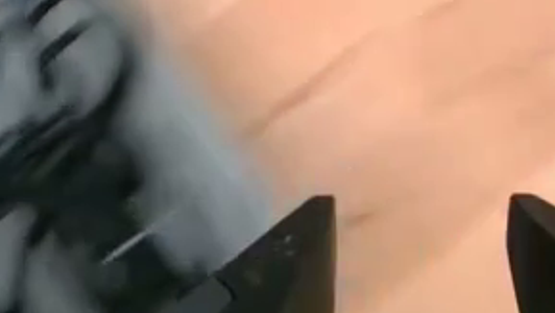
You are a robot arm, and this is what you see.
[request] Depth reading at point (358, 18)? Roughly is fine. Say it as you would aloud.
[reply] Eleven inches.
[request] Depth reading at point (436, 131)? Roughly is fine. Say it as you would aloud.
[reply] Ten inches.
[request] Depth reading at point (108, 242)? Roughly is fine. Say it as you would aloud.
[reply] Eleven inches.
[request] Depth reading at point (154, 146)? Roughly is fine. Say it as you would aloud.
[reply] Eleven inches.
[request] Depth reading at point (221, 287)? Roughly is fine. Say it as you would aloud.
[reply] Three inches.
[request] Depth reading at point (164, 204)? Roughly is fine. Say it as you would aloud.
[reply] Eleven inches.
